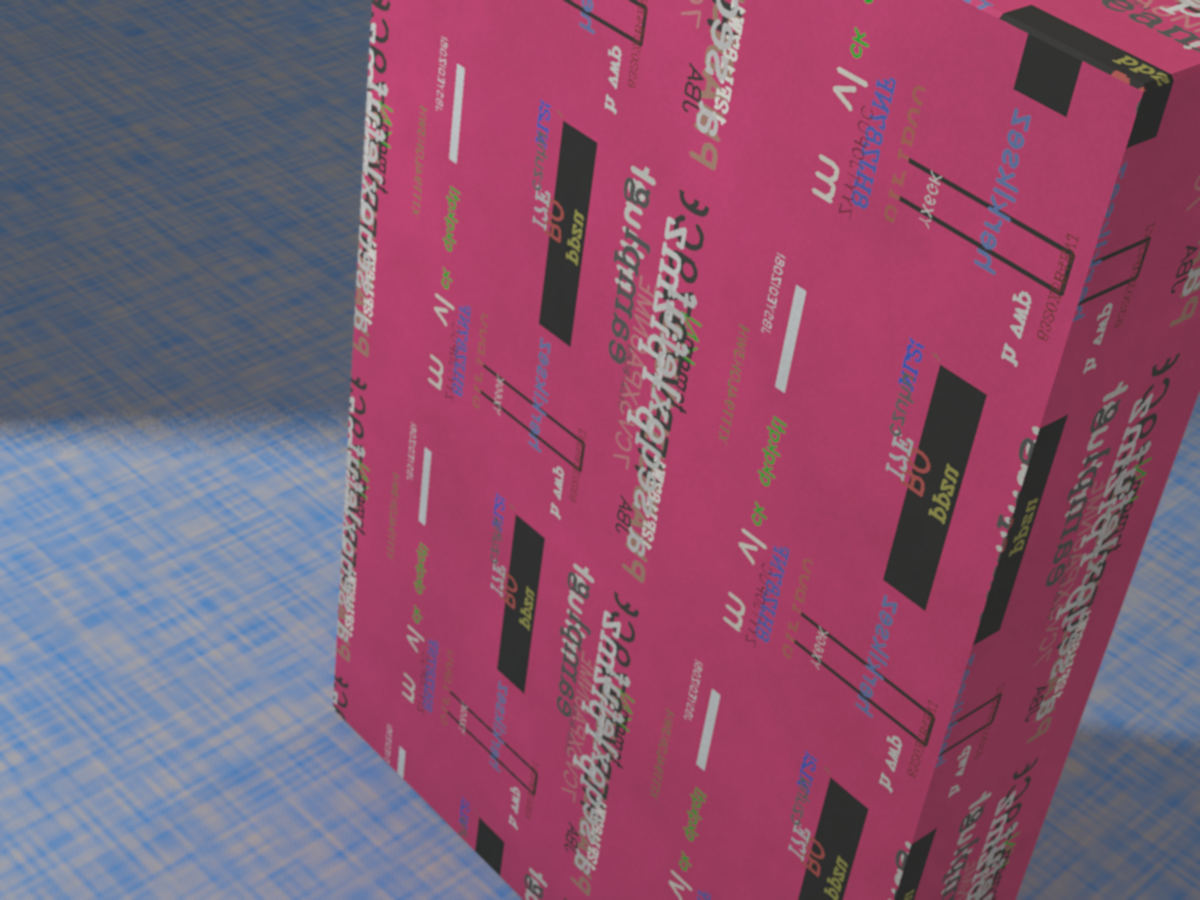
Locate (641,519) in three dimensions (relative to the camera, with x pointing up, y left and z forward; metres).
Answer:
(-0.015, -0.009, 0.432)

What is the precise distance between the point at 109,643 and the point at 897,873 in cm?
27.5

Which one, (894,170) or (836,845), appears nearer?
(894,170)

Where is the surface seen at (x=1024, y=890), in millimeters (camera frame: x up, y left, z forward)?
(-122, -117, 551)

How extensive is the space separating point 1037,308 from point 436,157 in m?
0.165

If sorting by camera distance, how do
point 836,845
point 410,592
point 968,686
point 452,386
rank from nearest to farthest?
point 968,686 → point 836,845 → point 452,386 → point 410,592

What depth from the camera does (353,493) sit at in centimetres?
52.5

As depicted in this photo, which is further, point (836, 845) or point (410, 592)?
point (410, 592)

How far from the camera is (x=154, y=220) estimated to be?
780 mm

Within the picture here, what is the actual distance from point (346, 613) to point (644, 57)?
220 mm

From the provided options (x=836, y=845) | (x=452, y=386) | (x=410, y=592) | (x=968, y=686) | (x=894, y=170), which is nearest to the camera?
(x=894, y=170)

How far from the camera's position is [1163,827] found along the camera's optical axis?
577 mm

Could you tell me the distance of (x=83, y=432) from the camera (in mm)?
666

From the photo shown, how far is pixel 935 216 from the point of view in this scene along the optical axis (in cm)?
34.0

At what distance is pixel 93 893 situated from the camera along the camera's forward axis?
0.512 meters

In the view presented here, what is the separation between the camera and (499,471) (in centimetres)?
46.9

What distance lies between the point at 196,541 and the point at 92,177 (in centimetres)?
23.4

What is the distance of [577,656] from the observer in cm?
46.9

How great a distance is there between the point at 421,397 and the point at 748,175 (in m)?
0.138

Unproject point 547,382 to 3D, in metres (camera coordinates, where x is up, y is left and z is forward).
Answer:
(0.015, 0.012, 0.442)

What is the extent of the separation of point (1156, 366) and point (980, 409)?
0.118 feet

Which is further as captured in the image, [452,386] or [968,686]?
[452,386]

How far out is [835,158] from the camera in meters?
0.354
